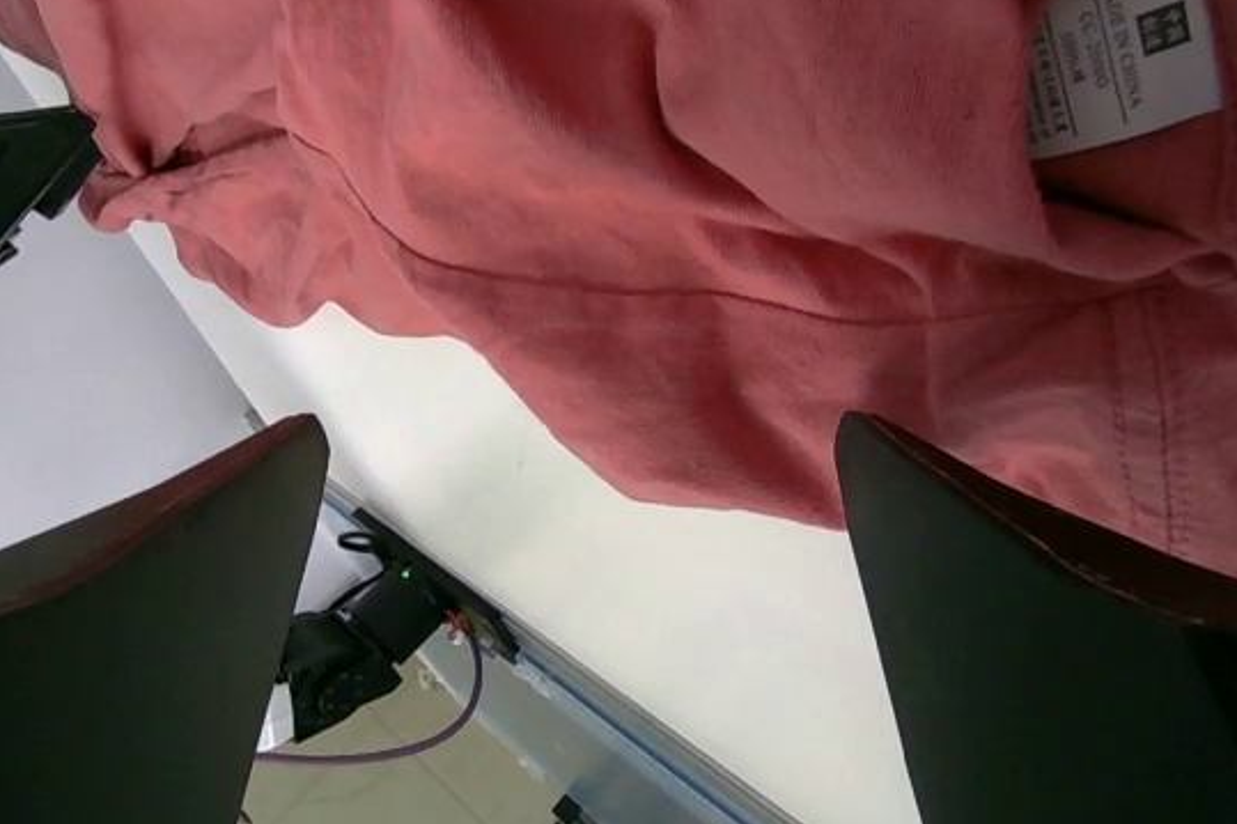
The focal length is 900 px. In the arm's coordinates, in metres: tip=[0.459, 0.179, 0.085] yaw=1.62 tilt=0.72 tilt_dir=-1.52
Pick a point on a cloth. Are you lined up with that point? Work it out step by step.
Cloth: pixel (607, 74)
Spot straight below the gripper: (752, 263)
Offset right in the image ≈ -0.035 m
Offset up in the image ≈ 0.028 m
Image right, in the arm's axes = (cos(yaw), sin(yaw)) = (cos(1.62), sin(1.62)) = (-0.049, 0.999)
Image up, in the arm's axes = (-sin(yaw), cos(yaw)) = (-0.999, -0.049)
Move = offset right * image right + offset up * image up = -0.035 * (-0.049, 0.999) + 0.028 * (-0.999, -0.049) = (-0.026, -0.036) m
Target = tip + move = (0.459, 0.179) + (-0.026, -0.036) = (0.433, 0.143) m
Length of the move = sqrt((-0.026)^2 + (-0.036)^2) = 0.044 m
Lined up (within 0.02 m)? 0.044 >= 0.02, so no
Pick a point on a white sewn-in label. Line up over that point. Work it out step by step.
White sewn-in label: pixel (1125, 67)
Spot straight below the gripper: (752, 263)
Offset right in the image ≈ 0.043 m
Offset up in the image ≈ 0.059 m
Image right, in the arm's axes = (cos(yaw), sin(yaw)) = (cos(1.62), sin(1.62)) = (-0.049, 0.999)
Image up, in the arm's axes = (-sin(yaw), cos(yaw)) = (-0.999, -0.049)
Move = offset right * image right + offset up * image up = 0.043 * (-0.049, 0.999) + 0.059 * (-0.999, -0.049) = (-0.061, 0.040) m
Target = tip + move = (0.459, 0.179) + (-0.061, 0.040) = (0.398, 0.219) m
Length of the move = sqrt((-0.061)^2 + 0.040^2) = 0.073 m
Lined up to begin with (within 0.02 m)? 0.073 >= 0.02, so no
